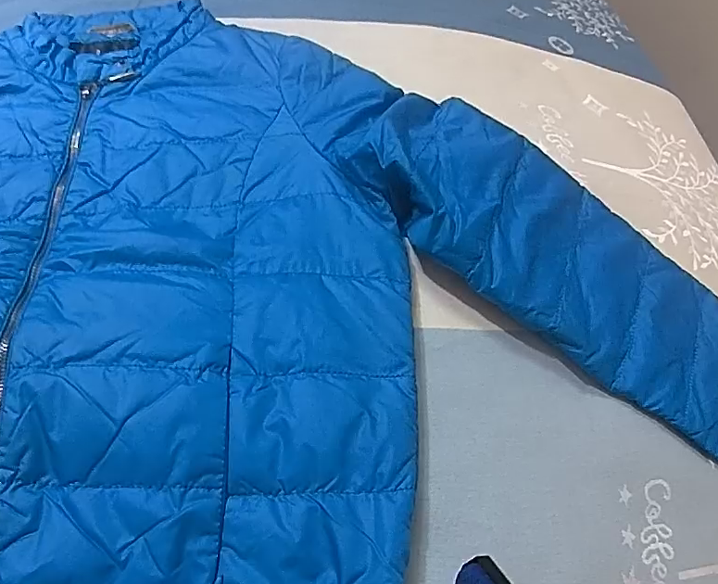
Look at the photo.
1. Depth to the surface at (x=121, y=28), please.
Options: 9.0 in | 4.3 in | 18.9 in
18.9 in
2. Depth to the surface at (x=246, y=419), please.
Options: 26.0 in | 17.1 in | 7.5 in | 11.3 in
11.3 in
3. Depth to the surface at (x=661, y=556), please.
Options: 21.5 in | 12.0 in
12.0 in
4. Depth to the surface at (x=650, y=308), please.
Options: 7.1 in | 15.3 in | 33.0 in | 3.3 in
15.3 in
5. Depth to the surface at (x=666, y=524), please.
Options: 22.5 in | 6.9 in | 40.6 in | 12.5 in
12.5 in
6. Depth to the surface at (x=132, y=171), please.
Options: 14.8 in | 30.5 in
14.8 in
